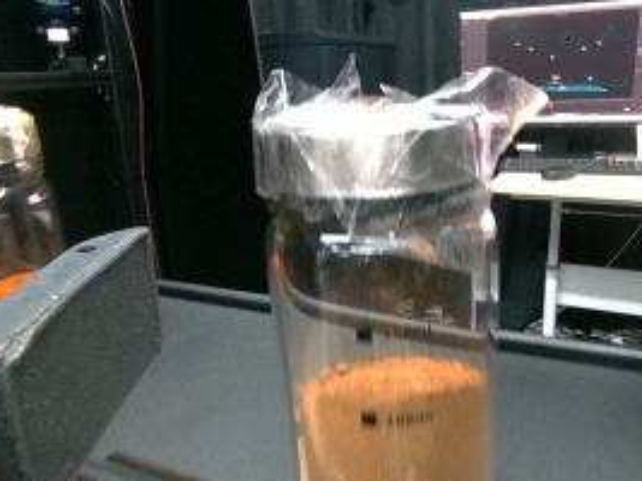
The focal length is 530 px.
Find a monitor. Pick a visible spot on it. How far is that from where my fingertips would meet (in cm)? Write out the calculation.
Where the fingertips would meet: pixel (404, 240), depth: about 11.2 cm
Monitor: pixel (590, 49), depth: about 165.6 cm
Ahead = object depth - fingertip depth = 165.6 - 11.2 = 154.4 cm
Right of the fingertips: about 71.3 cm
Down from the fingertips: about -51.5 cm
Total distance = sqrt(ahead^2 + right^2 + down^2) = sqrt(154.4^2 + 71.3^2 + (-51.5)^2) = 177.7 cm
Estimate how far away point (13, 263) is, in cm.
18.7
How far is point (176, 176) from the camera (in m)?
1.42
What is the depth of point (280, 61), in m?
1.59
